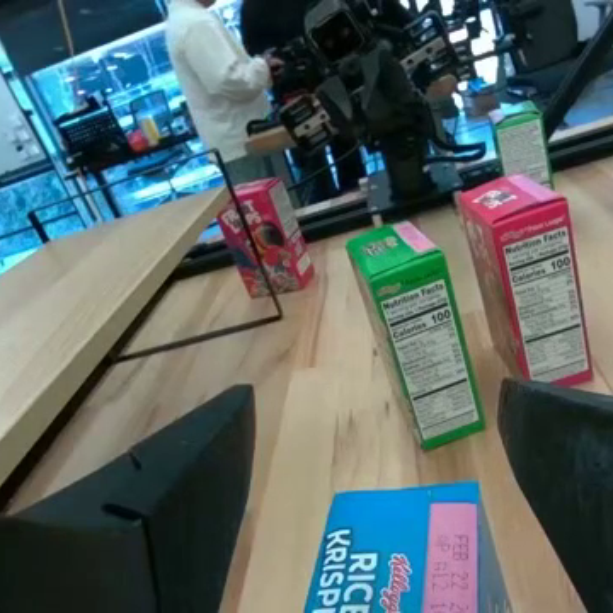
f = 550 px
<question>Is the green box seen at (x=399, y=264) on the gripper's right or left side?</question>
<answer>right</answer>
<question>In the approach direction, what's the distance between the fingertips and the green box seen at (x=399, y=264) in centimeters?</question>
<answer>19.2 cm</answer>
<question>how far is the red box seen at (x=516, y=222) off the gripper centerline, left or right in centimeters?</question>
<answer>9.5 cm to the right</answer>
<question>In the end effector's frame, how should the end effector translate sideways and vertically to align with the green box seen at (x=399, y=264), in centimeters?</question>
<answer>3.0 cm to the right / 2.1 cm down</answer>
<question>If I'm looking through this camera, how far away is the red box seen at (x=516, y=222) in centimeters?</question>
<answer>30.2 cm</answer>
